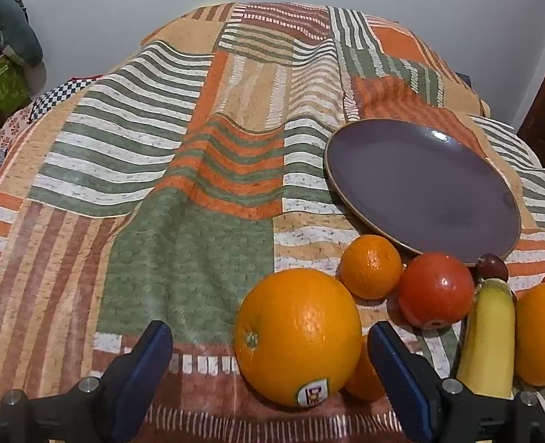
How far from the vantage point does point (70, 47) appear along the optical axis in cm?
96.9

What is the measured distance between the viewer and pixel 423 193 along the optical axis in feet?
0.78

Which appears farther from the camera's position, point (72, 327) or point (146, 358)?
point (72, 327)

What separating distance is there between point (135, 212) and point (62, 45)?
145.2 cm

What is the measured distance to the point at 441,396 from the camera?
0.06 metres

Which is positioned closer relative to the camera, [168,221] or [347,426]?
[347,426]

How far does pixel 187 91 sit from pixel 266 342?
12.45 inches

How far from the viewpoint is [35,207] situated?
18.5 cm

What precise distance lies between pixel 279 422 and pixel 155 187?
166 millimetres

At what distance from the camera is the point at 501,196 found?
0.23m

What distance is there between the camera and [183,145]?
24.0 cm

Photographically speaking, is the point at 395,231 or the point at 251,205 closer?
the point at 395,231

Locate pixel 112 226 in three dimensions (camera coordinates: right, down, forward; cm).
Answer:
(-12.2, 0.2, 20.2)

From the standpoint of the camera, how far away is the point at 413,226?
206 mm

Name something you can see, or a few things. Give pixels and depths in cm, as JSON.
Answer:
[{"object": "tomato", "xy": [436, 292], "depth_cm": 13.5}, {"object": "small orange", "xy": [361, 374], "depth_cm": 11.6}, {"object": "purple plate", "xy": [424, 186], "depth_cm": 24.2}, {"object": "grape", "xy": [492, 267], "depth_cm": 15.3}, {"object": "banana", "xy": [489, 335], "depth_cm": 12.3}]

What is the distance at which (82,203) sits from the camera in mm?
208

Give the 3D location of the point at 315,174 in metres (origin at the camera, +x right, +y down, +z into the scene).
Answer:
(0.034, -0.037, 0.232)

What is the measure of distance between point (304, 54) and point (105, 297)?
1.521 ft
